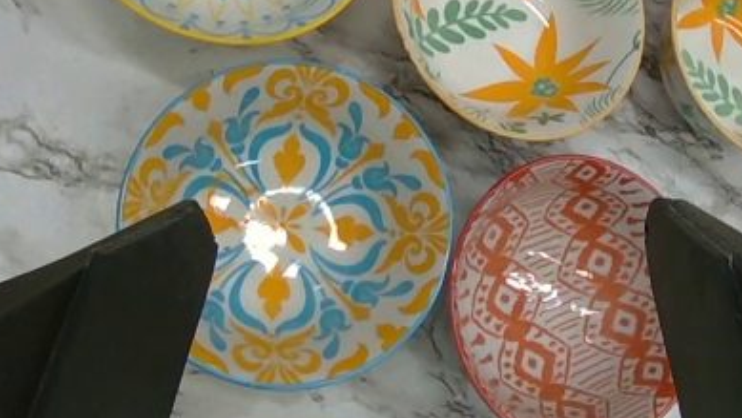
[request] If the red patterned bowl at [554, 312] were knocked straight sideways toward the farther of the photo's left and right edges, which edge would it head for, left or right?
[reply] left
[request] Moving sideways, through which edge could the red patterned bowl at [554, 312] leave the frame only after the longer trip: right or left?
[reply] left
